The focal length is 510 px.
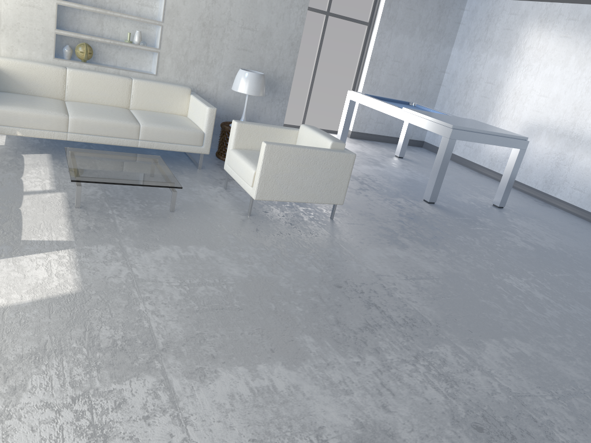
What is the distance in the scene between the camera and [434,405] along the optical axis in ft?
7.35

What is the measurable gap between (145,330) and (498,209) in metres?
4.79

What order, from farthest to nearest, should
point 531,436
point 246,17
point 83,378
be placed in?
1. point 246,17
2. point 531,436
3. point 83,378

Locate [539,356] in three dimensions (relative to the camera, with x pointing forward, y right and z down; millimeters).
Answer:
(2866, 1368, 755)

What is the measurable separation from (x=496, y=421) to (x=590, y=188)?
16.9 feet

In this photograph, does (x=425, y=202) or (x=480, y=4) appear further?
(x=480, y=4)

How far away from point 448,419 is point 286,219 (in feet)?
7.20

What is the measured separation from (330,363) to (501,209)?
4.30m

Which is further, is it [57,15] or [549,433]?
[57,15]

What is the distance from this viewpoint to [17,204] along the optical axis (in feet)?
10.6

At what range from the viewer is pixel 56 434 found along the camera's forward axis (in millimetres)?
1666

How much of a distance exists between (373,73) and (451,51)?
1.53 metres

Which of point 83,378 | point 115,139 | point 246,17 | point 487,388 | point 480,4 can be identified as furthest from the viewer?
point 480,4

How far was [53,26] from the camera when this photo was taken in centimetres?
458

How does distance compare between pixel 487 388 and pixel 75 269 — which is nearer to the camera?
pixel 487 388

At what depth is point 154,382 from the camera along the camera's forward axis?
6.54 ft

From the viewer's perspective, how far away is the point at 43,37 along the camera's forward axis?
15.0 feet

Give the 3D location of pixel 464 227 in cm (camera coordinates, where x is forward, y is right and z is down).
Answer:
(494, 163, 6)

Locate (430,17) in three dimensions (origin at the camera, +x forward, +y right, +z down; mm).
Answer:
(8088, 2139, -3233)

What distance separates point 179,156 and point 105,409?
141 inches

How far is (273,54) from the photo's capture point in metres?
5.54

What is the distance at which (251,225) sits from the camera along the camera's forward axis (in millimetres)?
3775

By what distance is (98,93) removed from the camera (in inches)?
186
